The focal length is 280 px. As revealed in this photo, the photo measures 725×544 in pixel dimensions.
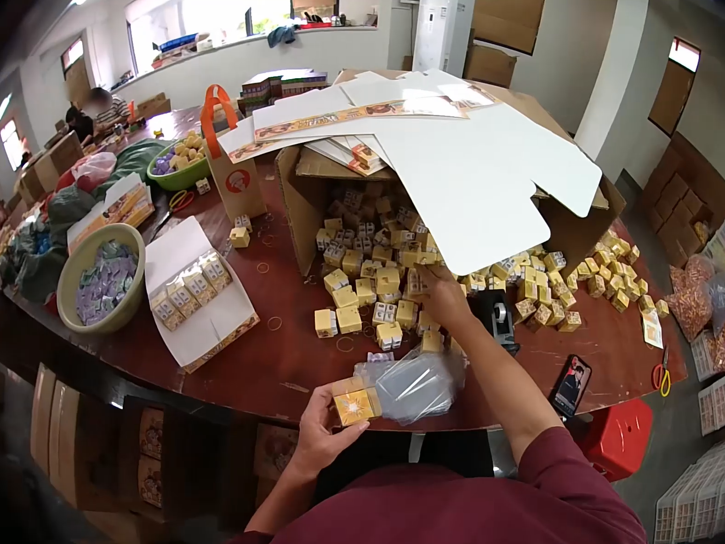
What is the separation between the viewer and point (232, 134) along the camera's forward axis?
465 millimetres

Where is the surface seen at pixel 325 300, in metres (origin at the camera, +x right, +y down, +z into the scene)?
(-0.081, 0.063, 0.613)

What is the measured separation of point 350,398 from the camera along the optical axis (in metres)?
0.368

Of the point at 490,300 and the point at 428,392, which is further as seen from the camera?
the point at 490,300

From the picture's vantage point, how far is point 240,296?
0.593m

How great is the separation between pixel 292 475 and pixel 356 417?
131mm

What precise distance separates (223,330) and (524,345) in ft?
2.164

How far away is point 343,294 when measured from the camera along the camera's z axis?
578 millimetres

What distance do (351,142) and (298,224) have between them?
0.662 feet

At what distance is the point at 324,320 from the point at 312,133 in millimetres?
346

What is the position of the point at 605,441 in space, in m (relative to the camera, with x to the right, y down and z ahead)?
(0.709, 0.504, 0.479)

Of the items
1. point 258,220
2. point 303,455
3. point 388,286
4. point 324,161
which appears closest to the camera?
point 303,455

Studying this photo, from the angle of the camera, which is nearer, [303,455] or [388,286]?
[303,455]

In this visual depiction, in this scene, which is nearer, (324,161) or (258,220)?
(324,161)

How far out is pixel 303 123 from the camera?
44.2cm

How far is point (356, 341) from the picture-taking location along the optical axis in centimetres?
55.6

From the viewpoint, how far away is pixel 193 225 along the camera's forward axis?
27.20 inches

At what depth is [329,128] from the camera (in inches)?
17.23

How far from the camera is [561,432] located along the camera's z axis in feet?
0.814

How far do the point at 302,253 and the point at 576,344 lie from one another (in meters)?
0.693

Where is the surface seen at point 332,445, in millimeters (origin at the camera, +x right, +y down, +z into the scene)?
(-42, 224, 313)

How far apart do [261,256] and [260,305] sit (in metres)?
0.146

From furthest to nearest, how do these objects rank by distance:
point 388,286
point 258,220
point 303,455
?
1. point 258,220
2. point 388,286
3. point 303,455
